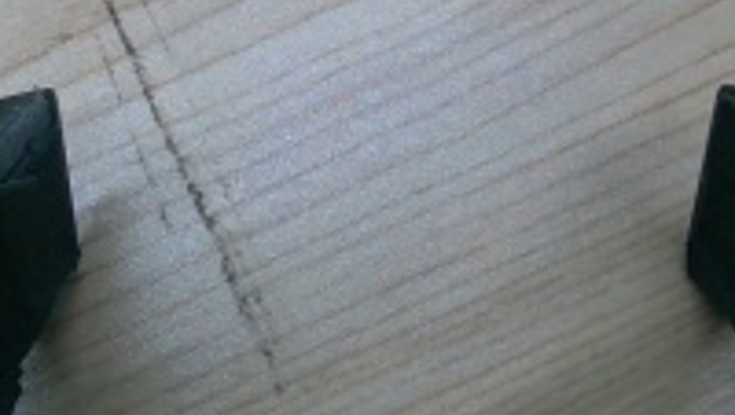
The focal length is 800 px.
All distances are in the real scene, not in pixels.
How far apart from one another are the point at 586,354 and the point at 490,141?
0.101 feet

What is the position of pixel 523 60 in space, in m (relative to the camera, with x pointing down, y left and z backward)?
(-0.021, -0.023, -0.116)

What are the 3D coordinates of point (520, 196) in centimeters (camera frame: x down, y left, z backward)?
(-0.2, -2.0, -10.8)

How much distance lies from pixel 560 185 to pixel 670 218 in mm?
15

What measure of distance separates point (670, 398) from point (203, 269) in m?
0.060

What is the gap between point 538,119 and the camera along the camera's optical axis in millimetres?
113

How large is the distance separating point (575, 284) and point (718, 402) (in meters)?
0.022

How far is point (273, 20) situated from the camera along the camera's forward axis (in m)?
0.116

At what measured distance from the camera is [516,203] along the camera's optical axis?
10.8 cm

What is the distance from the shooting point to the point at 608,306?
0.103m

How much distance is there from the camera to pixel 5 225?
0.249 feet

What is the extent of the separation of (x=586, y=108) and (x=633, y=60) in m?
0.011

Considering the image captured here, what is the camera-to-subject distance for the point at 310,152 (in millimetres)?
109

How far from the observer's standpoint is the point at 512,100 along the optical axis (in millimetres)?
113

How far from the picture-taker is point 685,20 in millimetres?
120

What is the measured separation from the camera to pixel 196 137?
0.109m

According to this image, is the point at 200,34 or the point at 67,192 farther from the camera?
the point at 200,34

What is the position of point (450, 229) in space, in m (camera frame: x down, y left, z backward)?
(0.003, -0.011, -0.106)

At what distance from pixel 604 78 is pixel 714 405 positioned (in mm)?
46
